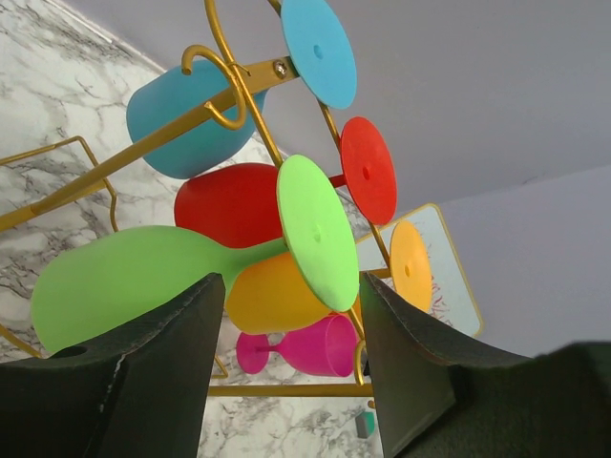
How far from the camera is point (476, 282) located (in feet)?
3.187

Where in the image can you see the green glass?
(125, 277)

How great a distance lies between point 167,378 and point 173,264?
109 mm

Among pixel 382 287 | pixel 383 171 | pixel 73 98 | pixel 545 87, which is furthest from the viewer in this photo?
pixel 545 87

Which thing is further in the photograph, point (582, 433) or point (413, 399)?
point (413, 399)

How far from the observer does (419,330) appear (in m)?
0.087

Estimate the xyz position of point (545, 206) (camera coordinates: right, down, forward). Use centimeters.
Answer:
(58.4, -6.7, 91.3)

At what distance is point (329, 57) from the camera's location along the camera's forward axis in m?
0.238

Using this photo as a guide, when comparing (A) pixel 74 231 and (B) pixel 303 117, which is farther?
(B) pixel 303 117

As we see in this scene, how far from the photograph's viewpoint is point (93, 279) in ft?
0.637

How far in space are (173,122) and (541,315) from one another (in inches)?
36.95

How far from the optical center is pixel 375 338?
0.367 ft

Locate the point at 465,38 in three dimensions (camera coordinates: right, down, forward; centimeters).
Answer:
(21.1, -26.2, 49.8)

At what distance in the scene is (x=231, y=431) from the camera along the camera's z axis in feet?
1.741

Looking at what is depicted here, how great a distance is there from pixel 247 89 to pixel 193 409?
12.9cm

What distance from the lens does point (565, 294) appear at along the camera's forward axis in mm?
854

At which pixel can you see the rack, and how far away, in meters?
(77, 182), 0.293 meters

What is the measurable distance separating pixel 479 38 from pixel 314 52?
380 millimetres

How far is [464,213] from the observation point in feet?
3.374
